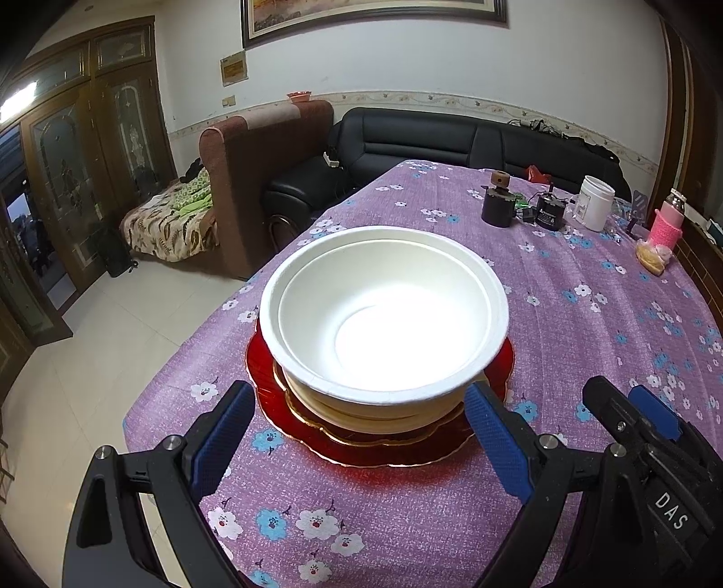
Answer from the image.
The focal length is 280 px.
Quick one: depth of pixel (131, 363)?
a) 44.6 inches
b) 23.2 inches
a)
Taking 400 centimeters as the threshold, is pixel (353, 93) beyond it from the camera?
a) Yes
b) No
b)
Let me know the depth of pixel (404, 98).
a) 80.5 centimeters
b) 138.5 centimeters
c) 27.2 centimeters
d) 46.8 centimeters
b)
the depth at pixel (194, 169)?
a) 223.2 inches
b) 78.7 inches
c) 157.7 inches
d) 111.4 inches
b)
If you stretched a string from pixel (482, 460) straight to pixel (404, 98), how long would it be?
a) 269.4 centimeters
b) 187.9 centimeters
b)
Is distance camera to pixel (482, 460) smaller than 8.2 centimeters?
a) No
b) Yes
a)
